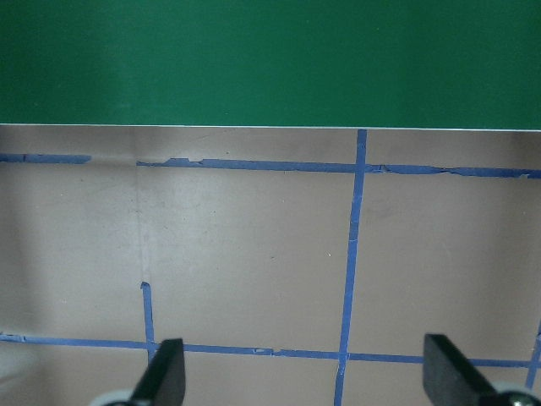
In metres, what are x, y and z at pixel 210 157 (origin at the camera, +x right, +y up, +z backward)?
(-0.070, 0.051, -0.440)

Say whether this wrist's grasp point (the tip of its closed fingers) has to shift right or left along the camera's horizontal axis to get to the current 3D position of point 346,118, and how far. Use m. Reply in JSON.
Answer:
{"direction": "right", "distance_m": 0.054}

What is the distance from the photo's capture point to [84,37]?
0.34m

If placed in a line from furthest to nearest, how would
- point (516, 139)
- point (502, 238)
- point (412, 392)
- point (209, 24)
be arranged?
point (412, 392) → point (502, 238) → point (516, 139) → point (209, 24)

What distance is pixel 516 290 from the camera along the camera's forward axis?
466 mm

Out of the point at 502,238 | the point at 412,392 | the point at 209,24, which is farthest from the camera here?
the point at 412,392

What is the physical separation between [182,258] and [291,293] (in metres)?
0.14

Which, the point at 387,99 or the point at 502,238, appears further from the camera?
the point at 502,238

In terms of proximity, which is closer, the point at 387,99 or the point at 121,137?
the point at 387,99

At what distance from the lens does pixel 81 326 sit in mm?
504

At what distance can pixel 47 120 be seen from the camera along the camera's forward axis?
0.36m

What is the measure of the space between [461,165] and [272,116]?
0.739 feet

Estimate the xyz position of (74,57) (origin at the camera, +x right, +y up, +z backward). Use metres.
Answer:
(-0.174, 0.129, -0.346)

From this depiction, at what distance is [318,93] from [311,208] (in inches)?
5.78

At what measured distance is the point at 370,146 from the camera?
0.43 meters

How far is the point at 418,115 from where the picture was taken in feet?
1.14

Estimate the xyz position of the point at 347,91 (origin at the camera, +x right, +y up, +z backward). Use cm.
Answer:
(6.6, 9.7, -34.4)

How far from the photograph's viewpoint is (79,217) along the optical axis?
1.527 feet

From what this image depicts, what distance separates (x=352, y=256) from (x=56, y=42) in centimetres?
37.0

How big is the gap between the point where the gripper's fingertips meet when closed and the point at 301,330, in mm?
347

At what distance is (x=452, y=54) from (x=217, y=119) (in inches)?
8.28

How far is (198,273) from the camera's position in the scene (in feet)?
1.57

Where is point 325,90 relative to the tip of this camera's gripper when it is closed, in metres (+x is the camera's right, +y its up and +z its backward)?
(0.035, 0.156, -0.185)

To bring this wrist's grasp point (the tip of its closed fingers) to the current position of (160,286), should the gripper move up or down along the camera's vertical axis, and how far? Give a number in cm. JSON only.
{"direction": "down", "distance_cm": 4.5}

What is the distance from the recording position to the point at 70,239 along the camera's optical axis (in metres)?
0.47

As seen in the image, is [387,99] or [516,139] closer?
[387,99]

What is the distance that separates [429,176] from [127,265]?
1.210 ft
